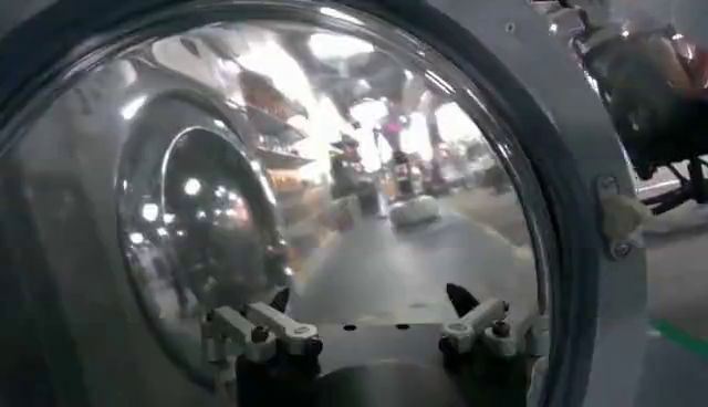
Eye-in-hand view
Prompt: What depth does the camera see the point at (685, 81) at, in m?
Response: 1.628

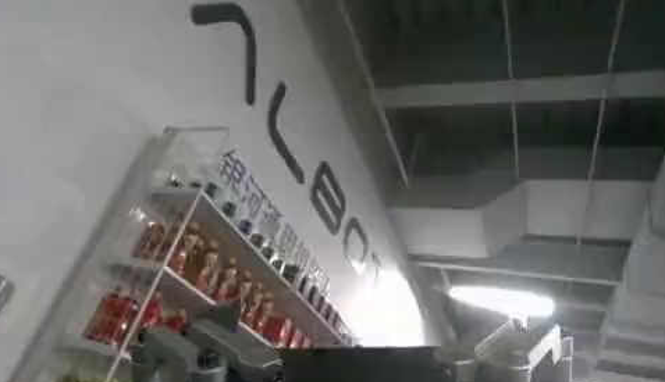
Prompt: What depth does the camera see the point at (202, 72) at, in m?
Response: 2.301

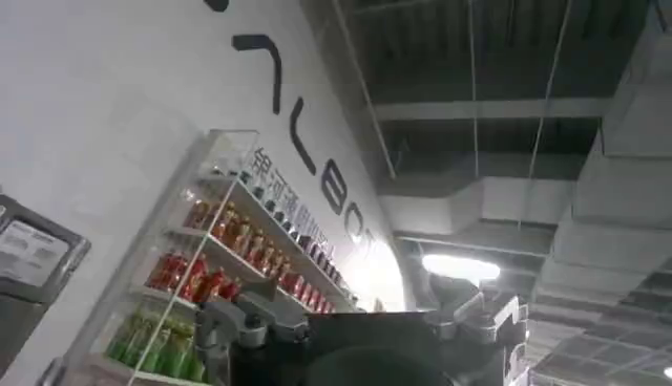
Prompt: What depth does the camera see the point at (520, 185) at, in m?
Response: 4.420

